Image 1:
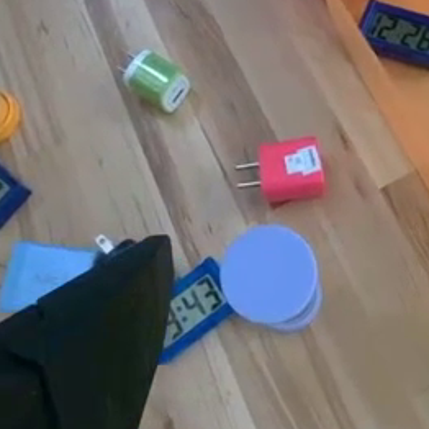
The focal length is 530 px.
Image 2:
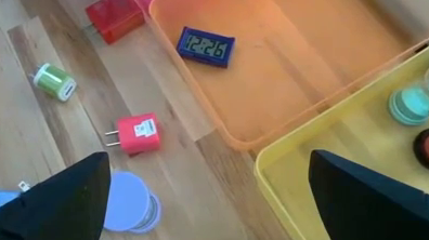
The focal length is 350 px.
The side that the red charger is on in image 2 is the left.
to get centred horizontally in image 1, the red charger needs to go left.
